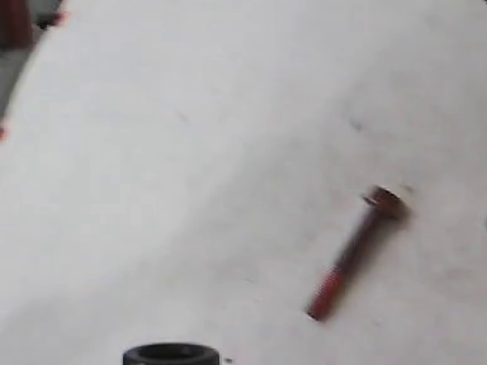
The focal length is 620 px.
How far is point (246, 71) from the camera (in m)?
0.320
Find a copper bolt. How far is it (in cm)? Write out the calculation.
Pixel: (384, 204)
Edges: (308, 305), (392, 194)
Size in the image = sqrt((392 - 308)**2 + (305 - 194)**2) = 139 px
True size ~ 5.6 cm
Depth = focal length * true size / size in the image = 620 * 5.6 / 139 = 25.0 cm
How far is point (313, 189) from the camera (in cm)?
27.9
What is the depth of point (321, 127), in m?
0.285
